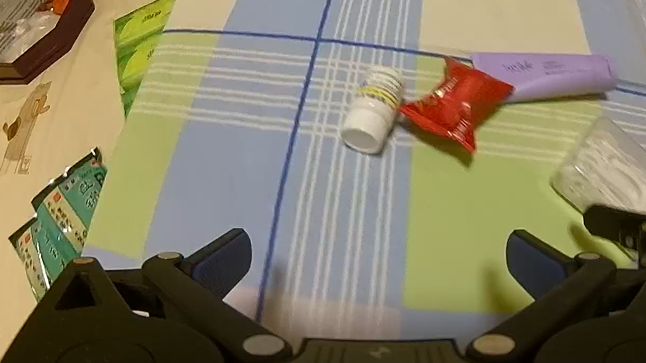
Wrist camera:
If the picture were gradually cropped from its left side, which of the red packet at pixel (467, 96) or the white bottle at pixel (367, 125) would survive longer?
the red packet
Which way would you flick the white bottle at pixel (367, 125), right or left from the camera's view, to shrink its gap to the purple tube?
right
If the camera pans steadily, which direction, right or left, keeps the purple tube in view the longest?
right
